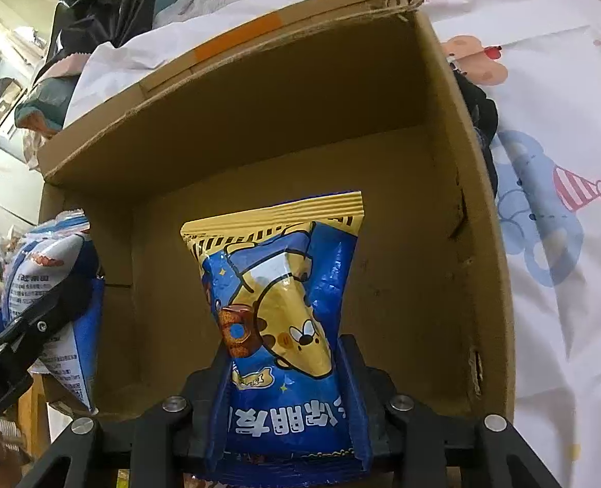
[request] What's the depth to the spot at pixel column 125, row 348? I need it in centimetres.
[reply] Its depth is about 24.3 centimetres.
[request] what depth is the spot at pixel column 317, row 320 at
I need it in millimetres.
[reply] 101 millimetres or so.
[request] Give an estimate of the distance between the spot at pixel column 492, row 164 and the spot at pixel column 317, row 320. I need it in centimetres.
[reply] They're about 15.7 centimetres apart.
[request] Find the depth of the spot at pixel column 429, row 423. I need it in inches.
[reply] It's about 2.6 inches away.
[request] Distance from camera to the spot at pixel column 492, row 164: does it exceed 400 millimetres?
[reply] no
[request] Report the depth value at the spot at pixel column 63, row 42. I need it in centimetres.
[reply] About 41.0 centimetres.
